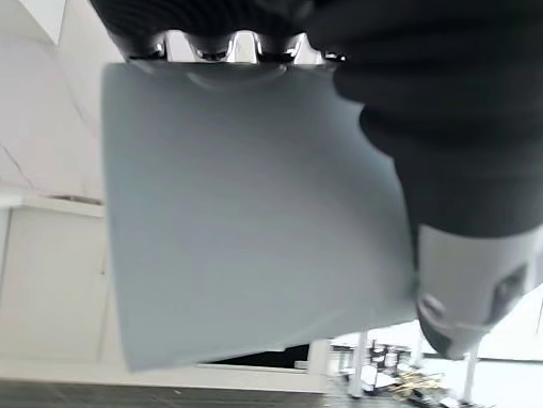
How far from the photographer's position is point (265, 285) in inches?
2.99

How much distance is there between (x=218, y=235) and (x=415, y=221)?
4.3 centimetres

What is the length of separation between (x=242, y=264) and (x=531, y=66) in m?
0.060

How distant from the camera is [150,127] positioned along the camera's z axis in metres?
0.079

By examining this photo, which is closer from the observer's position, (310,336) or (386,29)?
(386,29)

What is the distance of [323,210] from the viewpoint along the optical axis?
79 millimetres

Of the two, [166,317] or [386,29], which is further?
[166,317]

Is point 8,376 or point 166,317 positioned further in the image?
point 8,376

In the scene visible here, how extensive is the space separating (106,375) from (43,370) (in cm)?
24.2

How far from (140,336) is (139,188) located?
3.3 centimetres

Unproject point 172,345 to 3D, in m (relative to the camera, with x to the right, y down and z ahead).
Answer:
(-0.023, 0.032, 0.075)

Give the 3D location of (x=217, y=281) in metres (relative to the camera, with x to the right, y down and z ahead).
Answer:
(-0.012, 0.017, 0.074)

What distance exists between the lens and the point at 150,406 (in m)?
1.451

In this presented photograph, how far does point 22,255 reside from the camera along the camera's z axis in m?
1.320

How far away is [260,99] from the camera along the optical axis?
0.086 metres

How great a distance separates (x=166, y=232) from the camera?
0.243ft

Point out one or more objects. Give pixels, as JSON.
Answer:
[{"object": "cup", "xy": [237, 233]}]

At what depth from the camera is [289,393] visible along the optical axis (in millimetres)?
1640
